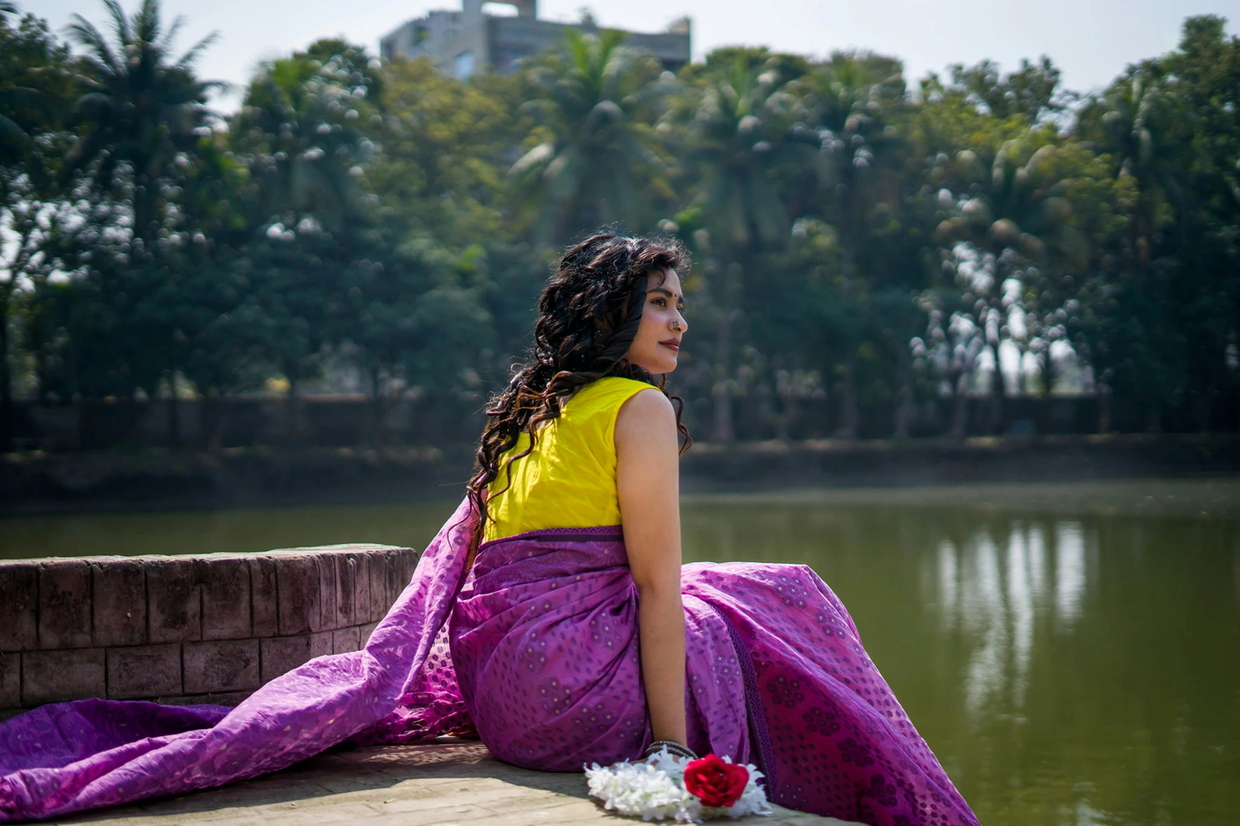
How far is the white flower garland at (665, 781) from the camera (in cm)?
175.5
